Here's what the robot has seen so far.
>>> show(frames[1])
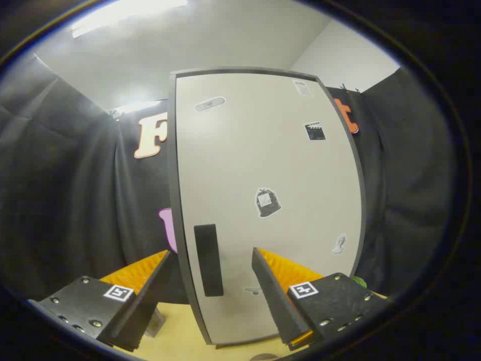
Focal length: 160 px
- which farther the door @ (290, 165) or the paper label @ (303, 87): the paper label
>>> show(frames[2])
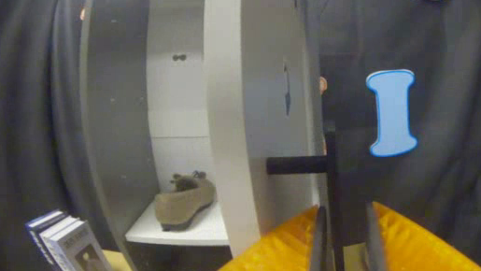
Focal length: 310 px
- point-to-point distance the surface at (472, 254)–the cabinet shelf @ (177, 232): 103.0 centimetres
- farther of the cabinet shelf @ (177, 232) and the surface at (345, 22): the surface at (345, 22)
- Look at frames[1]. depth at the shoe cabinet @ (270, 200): 25.1 centimetres
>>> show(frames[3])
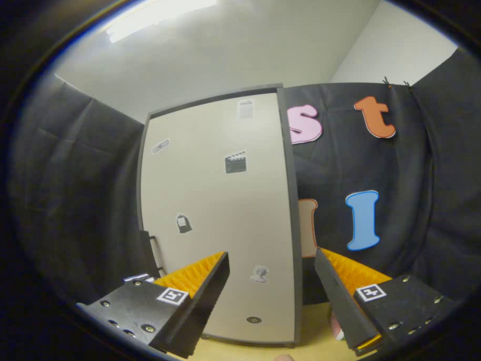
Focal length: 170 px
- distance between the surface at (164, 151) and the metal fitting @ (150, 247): 26.1 centimetres
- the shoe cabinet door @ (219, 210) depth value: 32.7 centimetres
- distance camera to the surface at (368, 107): 64.8 centimetres
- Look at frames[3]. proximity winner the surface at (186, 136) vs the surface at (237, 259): the surface at (237, 259)
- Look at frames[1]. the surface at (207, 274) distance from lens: 22.5 centimetres
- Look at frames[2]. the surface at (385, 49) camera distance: 81.4 centimetres
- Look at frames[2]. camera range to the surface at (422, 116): 83.7 centimetres
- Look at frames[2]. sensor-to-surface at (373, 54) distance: 82.3 centimetres
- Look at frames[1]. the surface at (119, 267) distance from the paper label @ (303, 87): 112.9 centimetres
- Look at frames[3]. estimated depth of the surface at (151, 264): 33.8 centimetres
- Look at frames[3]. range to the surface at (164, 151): 38.5 centimetres
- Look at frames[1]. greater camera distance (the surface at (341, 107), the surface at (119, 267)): the surface at (341, 107)
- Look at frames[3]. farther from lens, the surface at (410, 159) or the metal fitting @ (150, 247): the surface at (410, 159)
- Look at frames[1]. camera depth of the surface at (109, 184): 69.0 centimetres
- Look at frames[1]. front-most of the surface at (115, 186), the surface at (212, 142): the surface at (212, 142)
